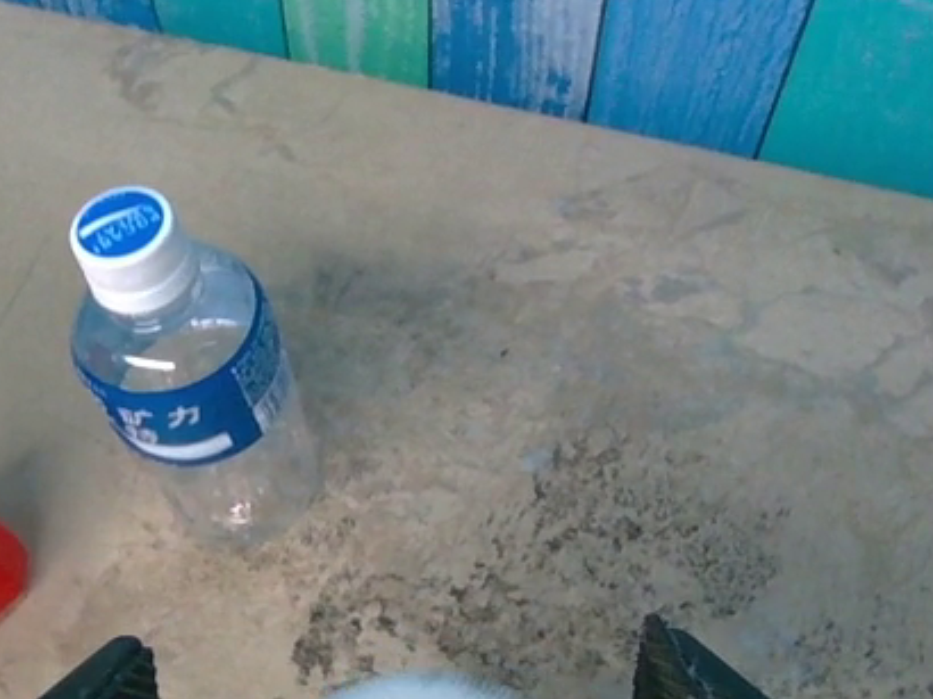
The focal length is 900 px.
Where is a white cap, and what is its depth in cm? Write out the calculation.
Location: (133, 249)
Endpoints: (105, 195), (161, 307)
Apparent size = √((161 − 105)² + (307 − 195)²) = 125 px
Real size ≈ 3.5 cm
Distance = focal length × real size / apparent size = 900 × 3.5 / 125 = 25.2 cm
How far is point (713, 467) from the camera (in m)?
0.368
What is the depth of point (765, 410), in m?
0.382
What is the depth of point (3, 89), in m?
0.540
